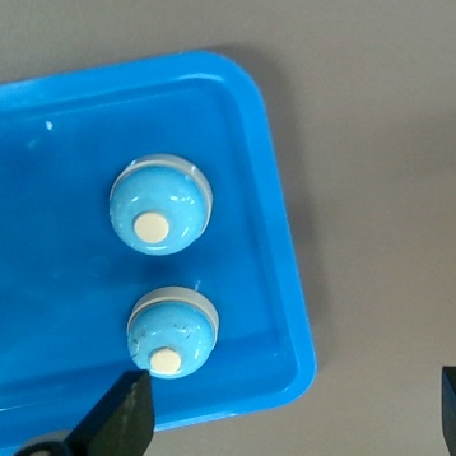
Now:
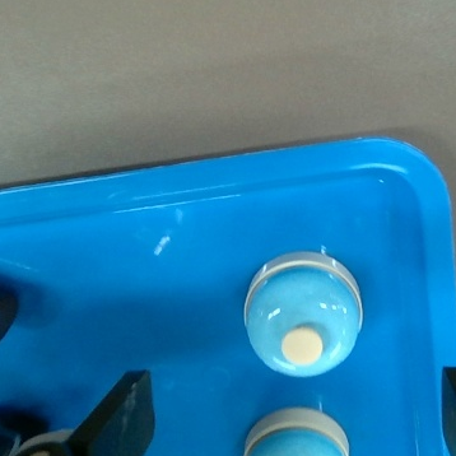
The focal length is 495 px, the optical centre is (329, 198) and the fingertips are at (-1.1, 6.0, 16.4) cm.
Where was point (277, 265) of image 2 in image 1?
[133, 165]
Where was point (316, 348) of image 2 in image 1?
[163, 229]
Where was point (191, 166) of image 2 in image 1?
[53, 79]
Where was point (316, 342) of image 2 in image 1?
[163, 224]
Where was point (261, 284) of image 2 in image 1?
[120, 182]
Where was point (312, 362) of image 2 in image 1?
[162, 240]
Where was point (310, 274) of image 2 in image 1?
[158, 171]
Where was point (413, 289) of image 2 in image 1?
[247, 183]
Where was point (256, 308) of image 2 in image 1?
[116, 201]
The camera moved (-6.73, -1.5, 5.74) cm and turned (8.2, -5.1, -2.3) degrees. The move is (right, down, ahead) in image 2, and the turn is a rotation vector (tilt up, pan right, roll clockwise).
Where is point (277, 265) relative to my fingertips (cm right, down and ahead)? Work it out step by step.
In image 1: (133, 165)
Lens distortion: small
Corrected for the turn = (133, 165) rotated by (-8.2, 5.1, 2.3) degrees = (182, 229)
Disparity in x = 182 − 277 = -95 px
Pixels from centre = 182 − 329 = -147 px
Depth = (focal length × move right − pixels from centre × move ahead) ÷ disparity = (495 × (-6.73) − (-147) × 5.74) ÷ (-95) = (-3331.35 − (-843.78)) ÷ (-95) = -2487.57 ÷ (-95) = 26.2 cm
Right of the camera = (x − centre x) × depth ÷ focal length = (277 − 329) × 26.2 ÷ 495 = -2.8 cm
Down from the camera = (y − centre y) × depth ÷ focal length = (265 − 198) × 26.2 ÷ 495 = 3.5 cm
Offset = (right, down, depth) − fingertips = (-2.8, 3.5, 26.2) − (-1.1, 6.0, 16.4) = (-1.7, -2.5, 9.8) cm
Is that point where the fingertips would close? no
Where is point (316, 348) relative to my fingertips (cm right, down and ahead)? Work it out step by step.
In image 1: (163, 229)
Lens distortion: small
Corrected for the turn = (163, 229) rotated by (-8.2, 5.1, 2.3) degrees = (206, 294)
Disparity in x = 206 − 316 = -110 px
Pixels from centre = 206 − 329 = -123 px
Depth = (focal length × move right − pixels from centre × move ahead) ÷ disparity = (495 × (-6.73) − (-123) × 5.74) ÷ (-110) = (-3331.35 − (-706.02)) ÷ (-110) = -2625.33 ÷ (-110) = 23.9 cm
Right of the camera = (x − centre x) × depth ÷ focal length = (316 − 329) × 23.9 ÷ 495 = -0.6 cm
Down from the camera = (y − centre y) × depth ÷ focal length = (348 − 198) × 23.9 ÷ 495 = 7.2 cm
Offset = (right, down, depth) − fingertips = (-0.6, 7.2, 23.9) − (-1.1, 6.0, 16.4) = (0.5, 1.2, 7.5) cm
Is that point where the fingertips would close? no
